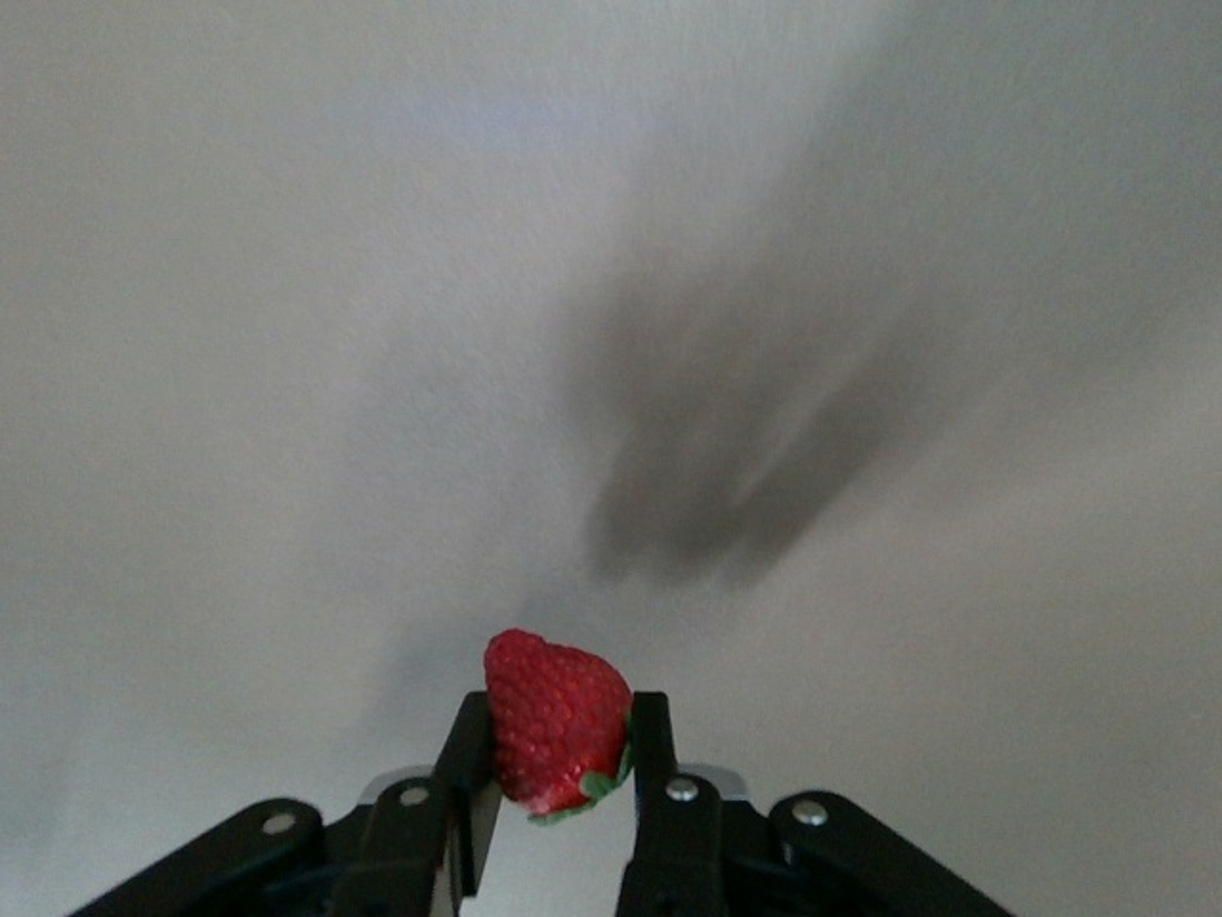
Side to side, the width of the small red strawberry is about 2.6cm.
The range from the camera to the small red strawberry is 14.2cm.
